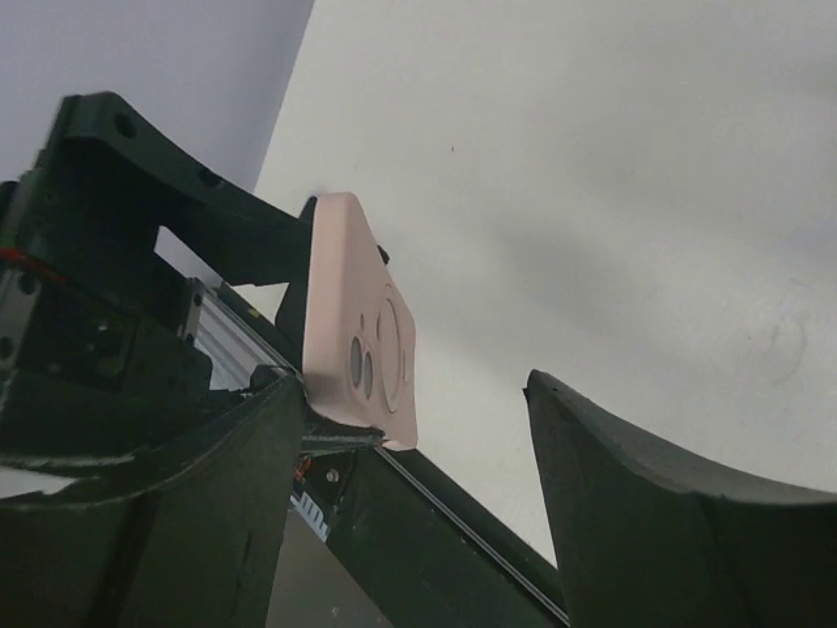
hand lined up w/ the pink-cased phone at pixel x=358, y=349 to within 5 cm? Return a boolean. true
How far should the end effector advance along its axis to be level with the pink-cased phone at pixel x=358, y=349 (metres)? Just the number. 0.02
